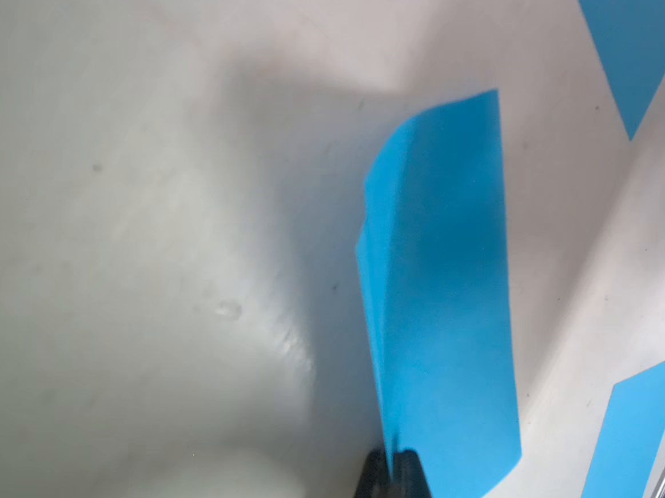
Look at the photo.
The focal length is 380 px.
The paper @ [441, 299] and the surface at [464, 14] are 2.2in apart.
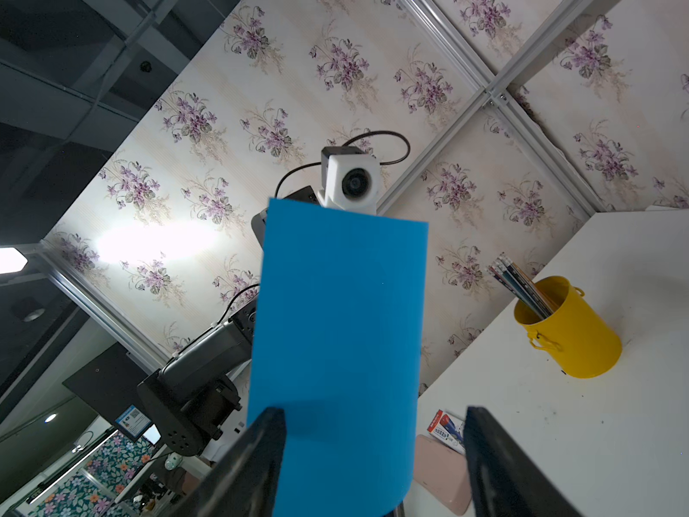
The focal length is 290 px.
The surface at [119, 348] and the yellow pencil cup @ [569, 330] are 40.8in apart.
